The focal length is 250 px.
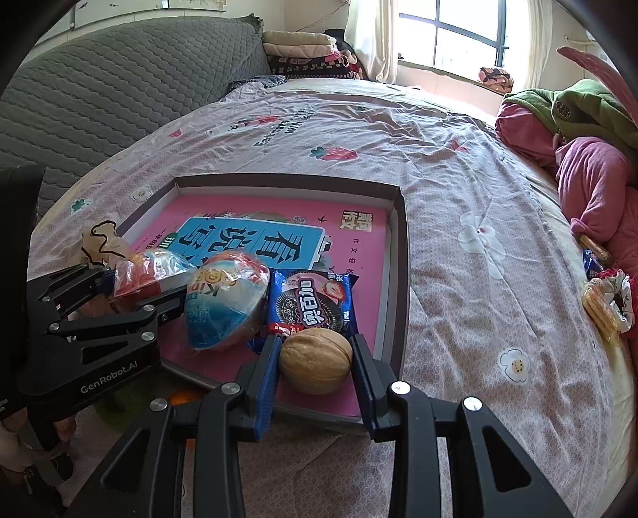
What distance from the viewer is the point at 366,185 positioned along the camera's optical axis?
0.798 ft

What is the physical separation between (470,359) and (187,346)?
205 millimetres

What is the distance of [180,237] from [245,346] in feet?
0.539

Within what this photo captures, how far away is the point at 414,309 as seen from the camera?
176mm

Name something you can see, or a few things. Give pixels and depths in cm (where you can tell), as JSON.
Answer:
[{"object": "floral bedsheet", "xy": [399, 151], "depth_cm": 37.2}, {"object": "walnut", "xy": [316, 364], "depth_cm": 9.8}, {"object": "shallow tray", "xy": [400, 254]}, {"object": "grey quilted headboard", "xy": [120, 91]}]

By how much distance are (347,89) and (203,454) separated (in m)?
1.230

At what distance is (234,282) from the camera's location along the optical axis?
13.0cm

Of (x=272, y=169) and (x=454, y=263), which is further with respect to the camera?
(x=272, y=169)

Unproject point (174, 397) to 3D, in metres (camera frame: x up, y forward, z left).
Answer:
(-0.066, 0.108, 0.079)

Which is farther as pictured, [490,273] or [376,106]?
[376,106]

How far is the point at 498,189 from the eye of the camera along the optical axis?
0.300m

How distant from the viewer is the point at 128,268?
0.126 metres

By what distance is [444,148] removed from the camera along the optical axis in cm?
36.9

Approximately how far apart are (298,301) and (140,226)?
0.248 meters

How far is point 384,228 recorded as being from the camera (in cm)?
22.9

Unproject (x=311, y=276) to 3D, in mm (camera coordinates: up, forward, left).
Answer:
(2, 161, 4)

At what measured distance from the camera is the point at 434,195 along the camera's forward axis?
0.923 feet
